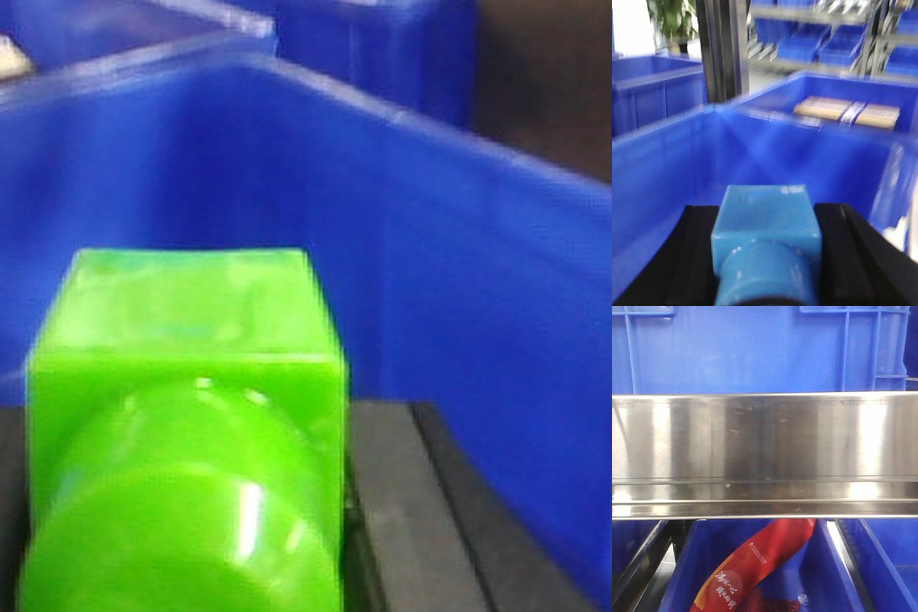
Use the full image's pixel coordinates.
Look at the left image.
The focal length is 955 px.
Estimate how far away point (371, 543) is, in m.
0.085
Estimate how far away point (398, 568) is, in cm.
8.2
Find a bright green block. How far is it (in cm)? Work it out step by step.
Location: (184, 416)
Edges: (28, 475), (344, 475)
Apparent size = 344 − 28 = 316 px
Physical size ≈ 3.1 cm
Depth = focal length × physical size / apparent size = 955 × 3.1 / 316 = 9.4 cm
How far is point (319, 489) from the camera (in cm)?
8.9
